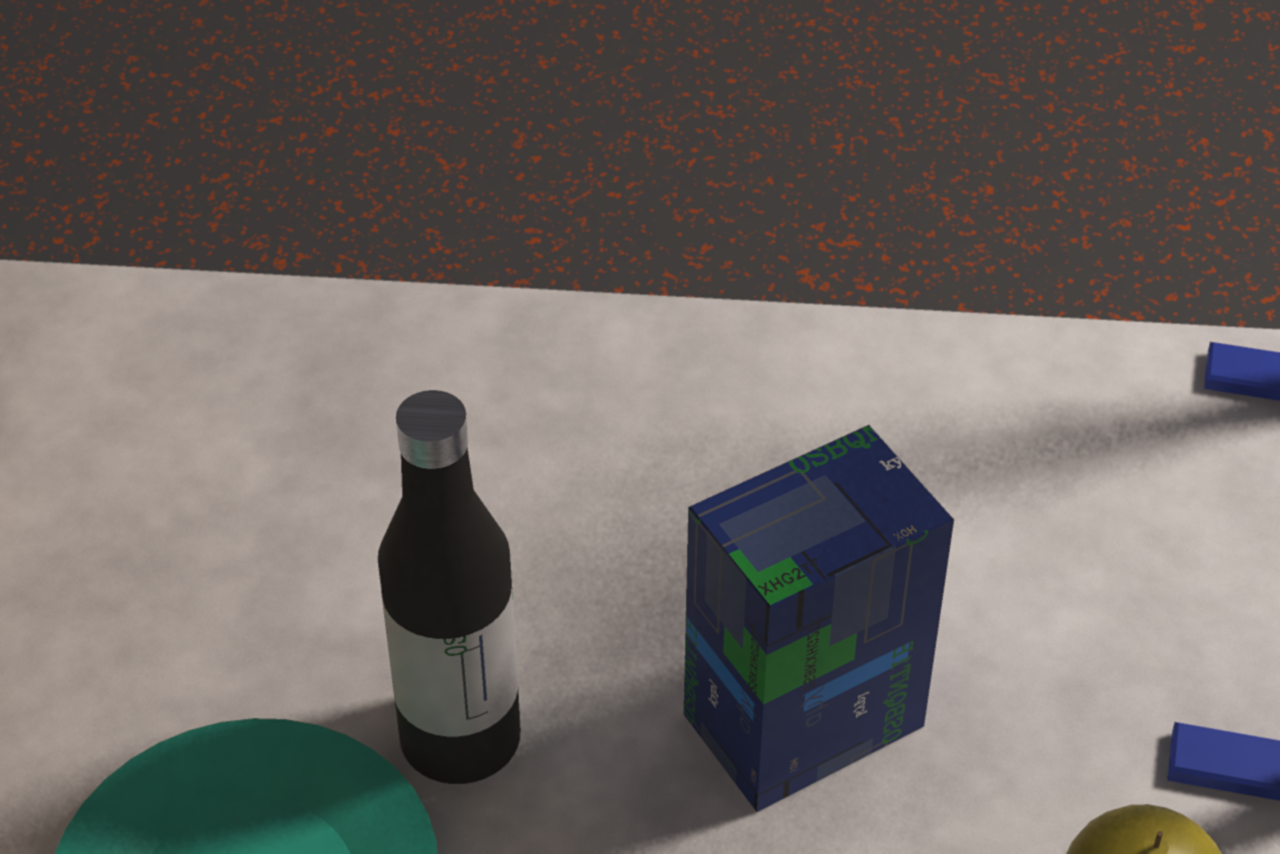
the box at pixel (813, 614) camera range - 1.09 m.
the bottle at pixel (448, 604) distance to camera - 1.09 m.
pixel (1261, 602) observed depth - 1.27 m.
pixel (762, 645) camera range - 1.09 m.
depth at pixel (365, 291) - 1.43 m.
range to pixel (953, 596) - 1.27 m.
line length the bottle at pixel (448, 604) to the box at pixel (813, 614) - 0.16 m.
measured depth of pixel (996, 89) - 2.50 m.
